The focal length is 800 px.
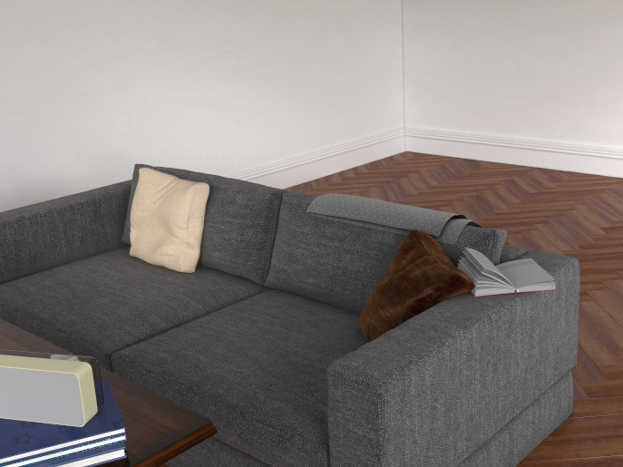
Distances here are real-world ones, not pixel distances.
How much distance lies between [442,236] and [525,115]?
4422 mm

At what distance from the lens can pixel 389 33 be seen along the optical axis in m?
7.59

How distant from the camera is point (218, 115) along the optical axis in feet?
20.3

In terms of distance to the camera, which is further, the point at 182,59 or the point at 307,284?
the point at 182,59

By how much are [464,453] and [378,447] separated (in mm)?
479

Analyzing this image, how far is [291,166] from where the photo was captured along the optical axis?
22.5 feet

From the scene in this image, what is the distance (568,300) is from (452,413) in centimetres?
79

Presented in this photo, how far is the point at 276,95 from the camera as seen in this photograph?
662 centimetres

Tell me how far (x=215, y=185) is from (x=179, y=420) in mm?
2185

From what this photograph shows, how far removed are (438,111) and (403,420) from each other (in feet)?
18.9

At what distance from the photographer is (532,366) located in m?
2.83

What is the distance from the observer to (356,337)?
3042mm

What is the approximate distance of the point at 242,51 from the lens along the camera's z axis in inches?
247

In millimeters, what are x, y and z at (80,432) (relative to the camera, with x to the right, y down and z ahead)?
(-475, 409, 1677)

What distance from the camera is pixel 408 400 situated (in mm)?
2262

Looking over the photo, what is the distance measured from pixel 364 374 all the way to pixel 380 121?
5.72m

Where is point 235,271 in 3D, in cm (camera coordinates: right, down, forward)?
(-35, 18, 375)

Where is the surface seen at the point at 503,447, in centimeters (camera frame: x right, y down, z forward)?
(66, 73, 276)

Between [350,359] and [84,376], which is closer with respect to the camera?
[84,376]

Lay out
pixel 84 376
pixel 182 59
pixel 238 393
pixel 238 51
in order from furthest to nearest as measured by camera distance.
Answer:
pixel 238 51
pixel 182 59
pixel 238 393
pixel 84 376

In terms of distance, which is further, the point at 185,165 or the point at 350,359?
the point at 185,165

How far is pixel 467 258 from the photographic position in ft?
9.35

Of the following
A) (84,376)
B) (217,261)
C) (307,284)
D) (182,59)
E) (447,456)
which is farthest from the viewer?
(182,59)
